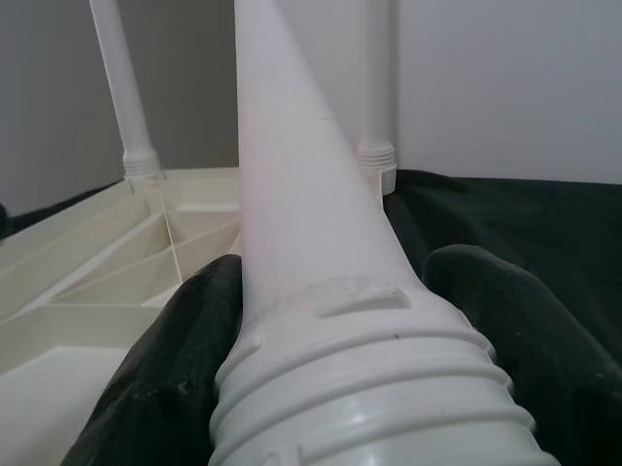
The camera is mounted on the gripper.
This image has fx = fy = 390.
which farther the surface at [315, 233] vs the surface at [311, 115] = surface at [311, 115]
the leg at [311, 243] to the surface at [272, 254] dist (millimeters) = 8
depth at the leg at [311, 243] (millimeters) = 74
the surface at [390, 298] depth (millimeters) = 62
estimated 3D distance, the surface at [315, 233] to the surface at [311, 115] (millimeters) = 46
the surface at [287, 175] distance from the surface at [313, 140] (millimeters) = 15
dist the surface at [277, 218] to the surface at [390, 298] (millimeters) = 31
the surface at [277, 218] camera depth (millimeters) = 82
